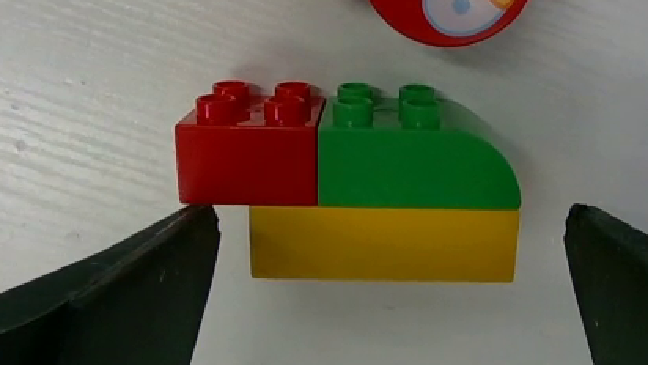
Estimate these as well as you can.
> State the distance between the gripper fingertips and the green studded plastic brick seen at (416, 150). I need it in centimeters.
2.0 centimeters
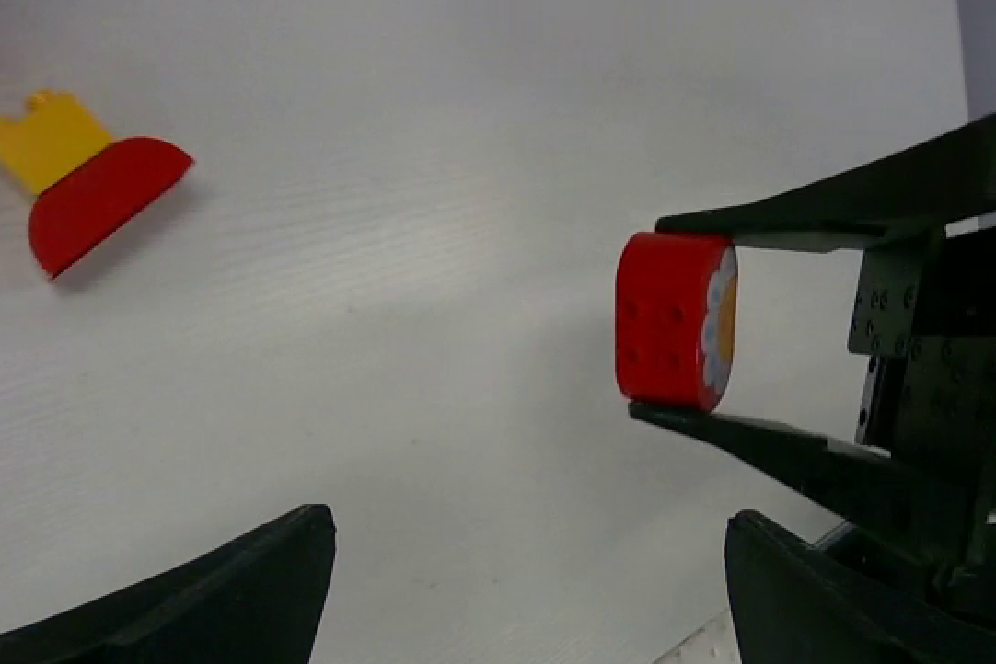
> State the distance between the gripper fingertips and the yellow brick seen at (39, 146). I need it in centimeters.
21.1 centimeters
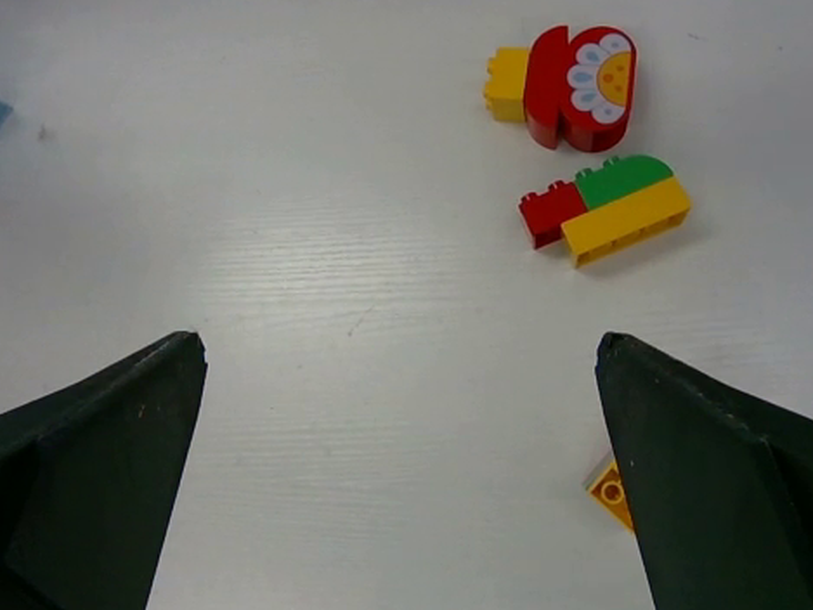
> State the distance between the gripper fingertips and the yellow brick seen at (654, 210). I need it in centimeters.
24.1 centimeters
